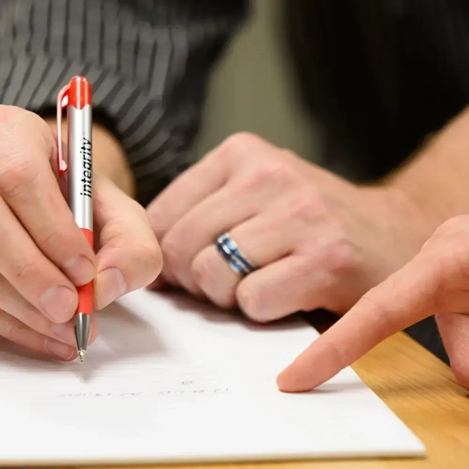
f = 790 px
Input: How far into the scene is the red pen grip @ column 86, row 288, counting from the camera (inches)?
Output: About 13.0 in
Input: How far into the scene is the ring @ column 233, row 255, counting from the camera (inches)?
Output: About 15.6 in
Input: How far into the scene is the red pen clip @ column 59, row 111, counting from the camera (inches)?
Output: About 14.7 in
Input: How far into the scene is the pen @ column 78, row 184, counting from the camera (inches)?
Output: About 13.7 in
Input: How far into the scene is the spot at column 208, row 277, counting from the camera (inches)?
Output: About 15.7 in
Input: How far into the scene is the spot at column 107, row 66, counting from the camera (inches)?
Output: About 21.1 in
